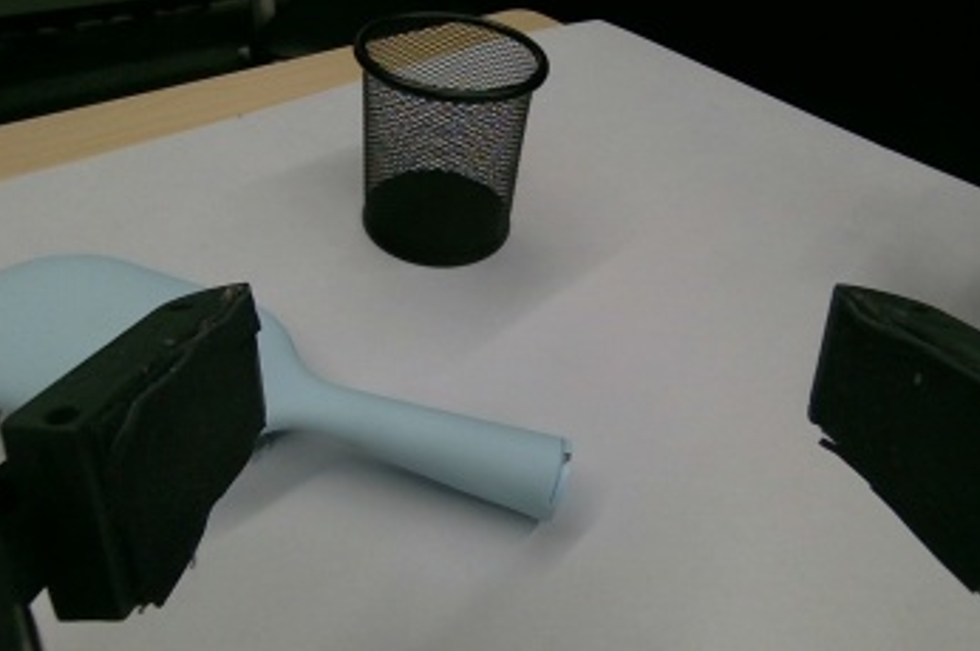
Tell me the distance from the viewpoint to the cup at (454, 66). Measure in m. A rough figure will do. 0.33 metres
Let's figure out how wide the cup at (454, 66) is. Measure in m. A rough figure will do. 0.08 metres
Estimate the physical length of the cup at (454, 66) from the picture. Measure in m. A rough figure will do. 0.13 metres
